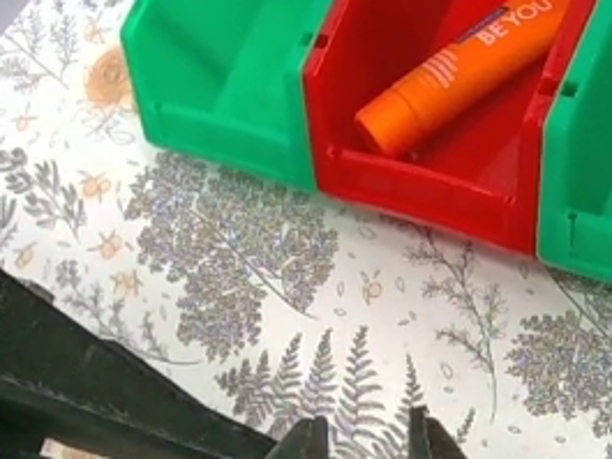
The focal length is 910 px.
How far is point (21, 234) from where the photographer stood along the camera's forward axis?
59.4 cm

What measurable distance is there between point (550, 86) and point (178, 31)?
22.8 cm

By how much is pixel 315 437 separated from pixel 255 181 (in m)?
0.388

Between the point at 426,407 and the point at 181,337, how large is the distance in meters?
0.152

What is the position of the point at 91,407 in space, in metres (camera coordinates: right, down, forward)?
(-0.034, 0.028, 0.145)

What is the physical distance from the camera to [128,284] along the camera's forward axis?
0.536 meters

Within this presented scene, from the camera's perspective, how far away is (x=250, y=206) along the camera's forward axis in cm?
51.2

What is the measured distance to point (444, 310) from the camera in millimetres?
433

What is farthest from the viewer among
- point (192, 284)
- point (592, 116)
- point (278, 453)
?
point (192, 284)

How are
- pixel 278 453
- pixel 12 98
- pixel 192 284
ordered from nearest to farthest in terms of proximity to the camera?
pixel 278 453 < pixel 192 284 < pixel 12 98

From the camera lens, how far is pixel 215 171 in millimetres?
533

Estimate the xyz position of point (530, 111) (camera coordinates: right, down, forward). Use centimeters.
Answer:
(8.9, -4.6, 35.9)

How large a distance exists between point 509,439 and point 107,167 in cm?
31.0

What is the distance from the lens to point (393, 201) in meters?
0.429

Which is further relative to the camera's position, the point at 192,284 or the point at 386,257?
the point at 192,284

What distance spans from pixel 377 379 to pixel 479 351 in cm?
5.3

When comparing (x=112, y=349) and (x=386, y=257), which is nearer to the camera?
(x=112, y=349)

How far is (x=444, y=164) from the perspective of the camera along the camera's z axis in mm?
449

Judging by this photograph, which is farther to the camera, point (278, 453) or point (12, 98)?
point (12, 98)

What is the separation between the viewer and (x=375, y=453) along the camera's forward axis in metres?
0.423

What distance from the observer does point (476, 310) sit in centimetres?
42.4

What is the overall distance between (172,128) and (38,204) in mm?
138

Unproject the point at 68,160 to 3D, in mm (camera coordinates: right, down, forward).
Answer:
(-150, -43, 598)
